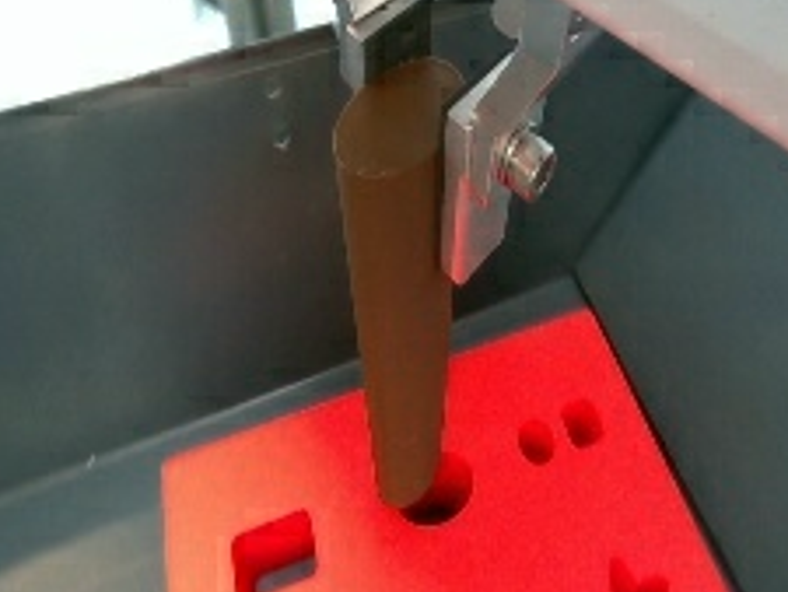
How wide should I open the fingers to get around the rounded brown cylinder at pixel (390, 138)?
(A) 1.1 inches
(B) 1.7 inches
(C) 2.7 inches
(A) 1.1 inches

